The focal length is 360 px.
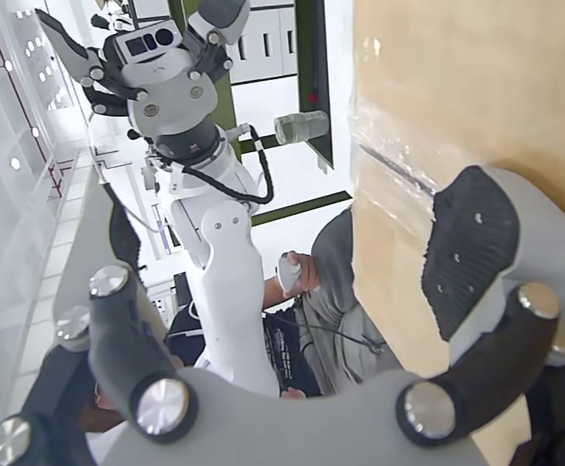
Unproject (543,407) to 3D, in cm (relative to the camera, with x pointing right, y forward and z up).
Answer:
(5.6, 7.6, -3.8)

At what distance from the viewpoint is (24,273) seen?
546.3cm

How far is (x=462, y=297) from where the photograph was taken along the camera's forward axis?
0.08 metres

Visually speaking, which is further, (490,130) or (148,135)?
(148,135)

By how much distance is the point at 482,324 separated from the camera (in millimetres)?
75

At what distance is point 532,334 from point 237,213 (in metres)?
0.32

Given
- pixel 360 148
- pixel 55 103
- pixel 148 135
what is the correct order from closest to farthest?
1. pixel 360 148
2. pixel 148 135
3. pixel 55 103

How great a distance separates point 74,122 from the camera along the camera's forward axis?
5947 mm

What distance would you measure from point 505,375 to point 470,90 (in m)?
0.07

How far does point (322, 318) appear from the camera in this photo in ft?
2.73

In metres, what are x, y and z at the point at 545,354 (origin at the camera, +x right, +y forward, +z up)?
(0.052, 0.069, -0.025)

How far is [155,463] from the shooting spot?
0.189 feet

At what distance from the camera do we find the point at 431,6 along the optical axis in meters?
0.09

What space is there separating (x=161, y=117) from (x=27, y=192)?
702.4 cm

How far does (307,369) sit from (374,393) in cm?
86.7

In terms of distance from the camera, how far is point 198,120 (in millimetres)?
288

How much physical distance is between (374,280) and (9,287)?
638.0cm

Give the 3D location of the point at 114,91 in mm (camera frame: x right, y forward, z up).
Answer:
(-123, 244, 100)

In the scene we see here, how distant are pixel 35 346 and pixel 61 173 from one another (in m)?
2.78

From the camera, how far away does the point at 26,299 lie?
5388 millimetres

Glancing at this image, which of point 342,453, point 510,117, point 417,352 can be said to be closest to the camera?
point 342,453

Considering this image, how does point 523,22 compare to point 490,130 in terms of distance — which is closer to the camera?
point 523,22

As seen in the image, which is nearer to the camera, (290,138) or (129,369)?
(129,369)
